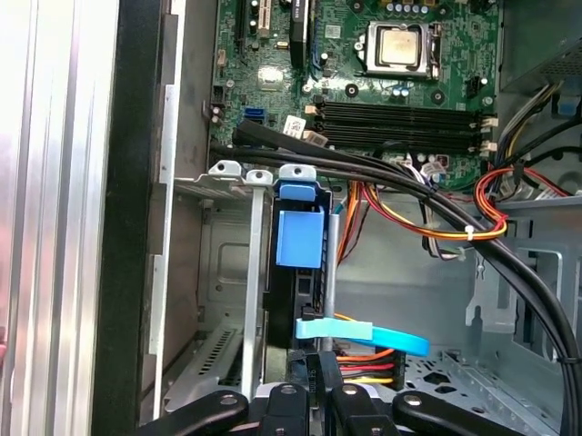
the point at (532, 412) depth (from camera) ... 23cm
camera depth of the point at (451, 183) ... 31cm
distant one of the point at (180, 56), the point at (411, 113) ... the point at (411, 113)
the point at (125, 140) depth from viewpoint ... 15cm
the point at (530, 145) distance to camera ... 29cm
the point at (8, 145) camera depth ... 33cm
